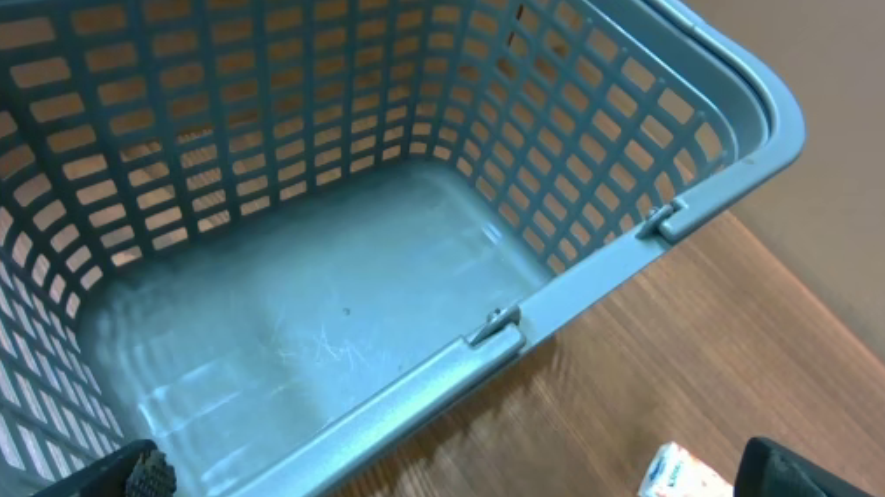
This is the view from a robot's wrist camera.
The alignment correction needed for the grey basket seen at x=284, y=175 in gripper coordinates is 5.7 inches to the left and 2.6 inches down.
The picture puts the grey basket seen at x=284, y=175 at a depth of 18.9 inches.
